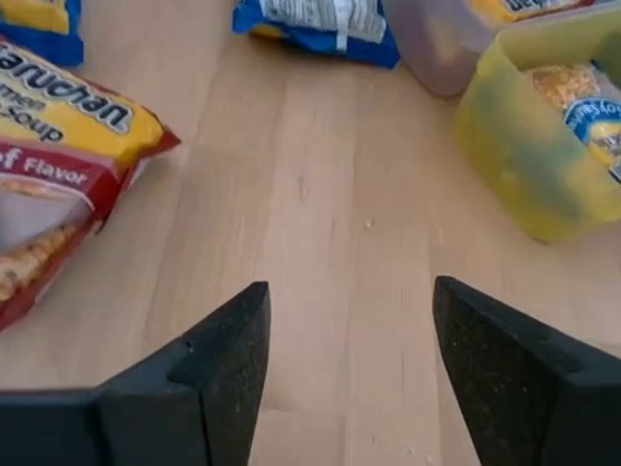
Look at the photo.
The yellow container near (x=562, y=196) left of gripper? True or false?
false
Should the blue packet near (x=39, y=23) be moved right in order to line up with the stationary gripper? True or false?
true
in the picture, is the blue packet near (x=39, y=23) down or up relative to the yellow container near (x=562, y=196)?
up
